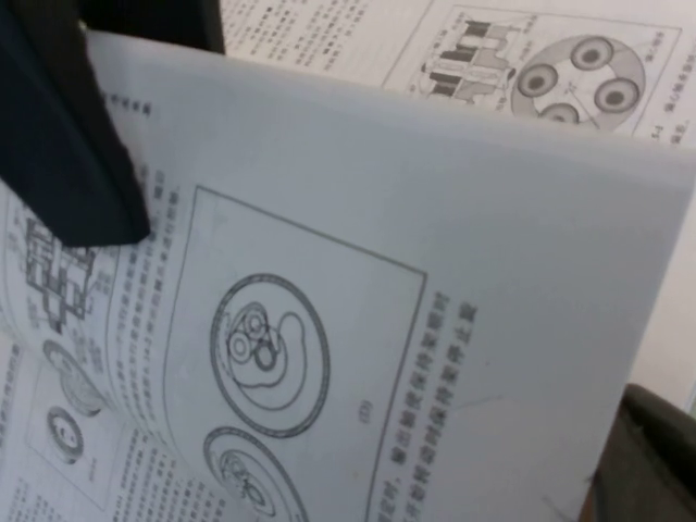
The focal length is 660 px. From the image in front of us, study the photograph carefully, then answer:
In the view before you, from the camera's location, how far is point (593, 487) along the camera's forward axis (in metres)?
0.074

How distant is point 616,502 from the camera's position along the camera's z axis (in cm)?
7.0

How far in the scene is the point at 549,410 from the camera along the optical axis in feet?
0.264
